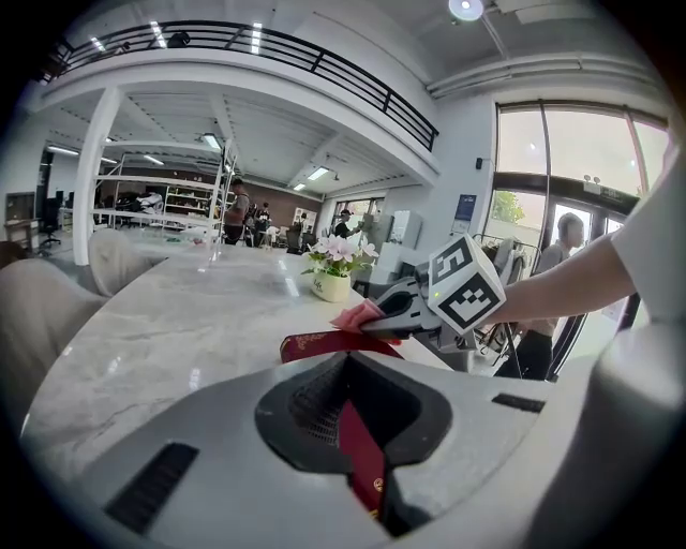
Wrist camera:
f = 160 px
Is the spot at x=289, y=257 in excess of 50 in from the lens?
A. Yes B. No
B
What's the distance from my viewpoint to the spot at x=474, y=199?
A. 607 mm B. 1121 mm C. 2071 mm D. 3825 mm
C
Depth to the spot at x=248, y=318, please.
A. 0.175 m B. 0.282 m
B
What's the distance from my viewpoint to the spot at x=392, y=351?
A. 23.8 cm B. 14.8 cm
A
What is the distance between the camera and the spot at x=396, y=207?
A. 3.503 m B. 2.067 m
A
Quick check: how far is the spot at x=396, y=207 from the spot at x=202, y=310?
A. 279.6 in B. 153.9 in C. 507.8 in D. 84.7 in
B
